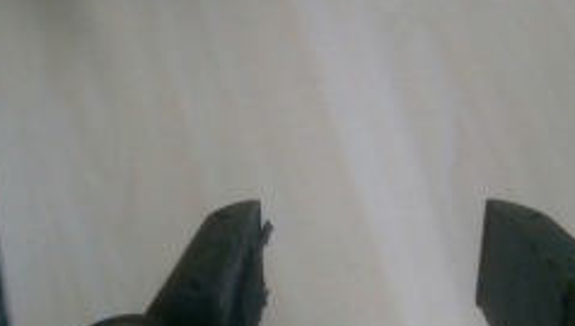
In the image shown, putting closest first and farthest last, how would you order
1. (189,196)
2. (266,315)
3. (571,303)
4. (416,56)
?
1. (571,303)
2. (266,315)
3. (189,196)
4. (416,56)

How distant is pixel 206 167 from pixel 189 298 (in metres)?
0.229

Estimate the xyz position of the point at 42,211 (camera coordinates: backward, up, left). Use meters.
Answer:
(-0.289, -0.026, 0.131)

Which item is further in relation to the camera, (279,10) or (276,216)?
(279,10)

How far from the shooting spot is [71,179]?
295mm

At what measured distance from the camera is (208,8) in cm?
33.3

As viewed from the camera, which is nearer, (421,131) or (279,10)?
(421,131)

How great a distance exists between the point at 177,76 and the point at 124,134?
46 mm

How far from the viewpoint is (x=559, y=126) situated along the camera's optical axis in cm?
30.3

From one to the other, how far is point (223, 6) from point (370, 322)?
0.681 ft

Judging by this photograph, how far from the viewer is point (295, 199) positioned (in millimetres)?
290

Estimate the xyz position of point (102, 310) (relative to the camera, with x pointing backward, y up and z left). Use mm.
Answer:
(-270, -76, 94)

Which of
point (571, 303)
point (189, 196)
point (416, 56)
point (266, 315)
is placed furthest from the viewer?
point (416, 56)

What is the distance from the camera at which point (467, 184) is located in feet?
0.956

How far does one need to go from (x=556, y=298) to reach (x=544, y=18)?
0.309 metres

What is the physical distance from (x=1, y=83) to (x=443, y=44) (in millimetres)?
261

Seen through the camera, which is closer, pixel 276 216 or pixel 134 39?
pixel 276 216

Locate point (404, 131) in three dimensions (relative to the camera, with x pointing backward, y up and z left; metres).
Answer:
(-0.303, 0.018, -0.068)

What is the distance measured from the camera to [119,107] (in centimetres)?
31.0

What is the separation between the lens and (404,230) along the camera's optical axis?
0.283 metres

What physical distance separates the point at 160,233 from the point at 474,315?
173mm

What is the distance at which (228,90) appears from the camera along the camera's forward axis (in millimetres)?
313

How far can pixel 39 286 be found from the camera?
0.275 metres
